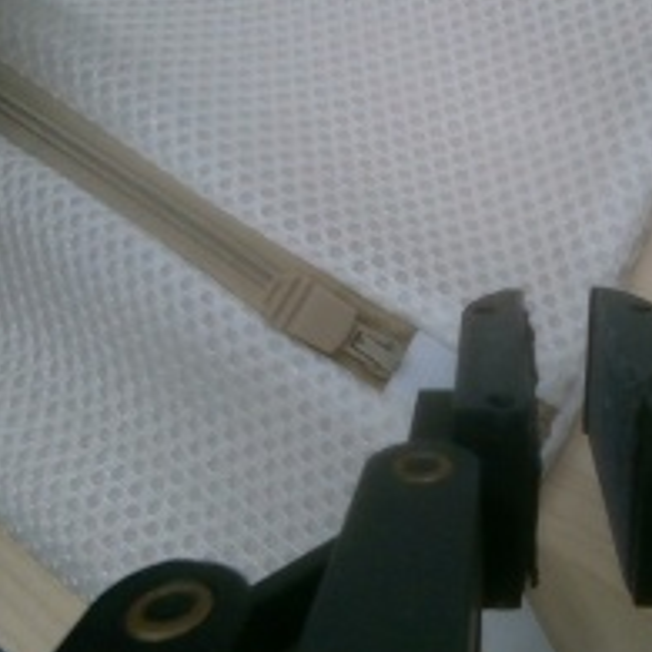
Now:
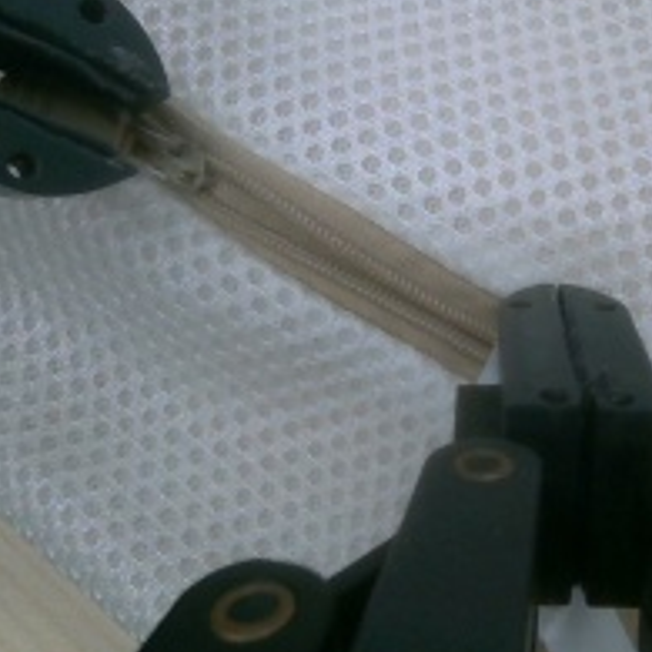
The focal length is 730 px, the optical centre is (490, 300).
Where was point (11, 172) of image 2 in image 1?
moved
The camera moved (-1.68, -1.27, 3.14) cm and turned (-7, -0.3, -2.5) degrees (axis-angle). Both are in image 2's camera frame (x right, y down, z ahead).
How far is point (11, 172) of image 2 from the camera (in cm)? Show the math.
In image 1: it moved, so can't triangulate
Depth: about 8.6 cm
